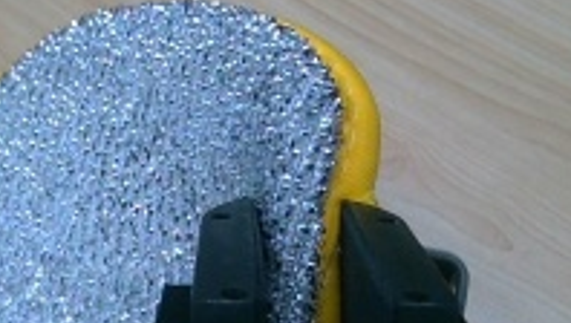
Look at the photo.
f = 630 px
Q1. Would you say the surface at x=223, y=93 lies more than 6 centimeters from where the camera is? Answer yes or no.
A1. yes

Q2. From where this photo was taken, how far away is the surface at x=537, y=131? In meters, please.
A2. 0.277 meters

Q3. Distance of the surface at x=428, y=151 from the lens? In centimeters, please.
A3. 27.4 centimeters

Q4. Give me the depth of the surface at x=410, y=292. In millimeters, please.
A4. 74 millimeters

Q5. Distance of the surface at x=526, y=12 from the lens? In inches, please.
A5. 12.5 inches

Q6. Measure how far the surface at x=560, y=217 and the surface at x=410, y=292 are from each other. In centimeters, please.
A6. 20.2 centimeters

